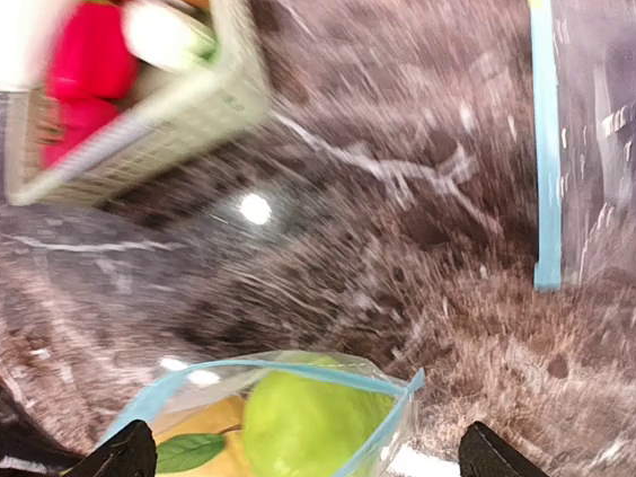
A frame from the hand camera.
Given 100 millimeters, is pixel (468, 335) nearer the camera than that? Write 1 for yes and 0 for no.
0

Given 100 millimeters, is pixel (424, 95) nearer the camera than that? Write 1 for yes and 0 for no.
0

Given 80 millimeters, is pixel (17, 441) nearer the camera than that? Write 1 for yes and 0 for no.
0

Given 100 millimeters, is pixel (488, 377) nearer the camera than that? Write 1 for yes and 0 for no.
0

Given 200 millimeters, is pixel (129, 371) nearer the camera than that? Write 1 for yes and 0 for no.
0

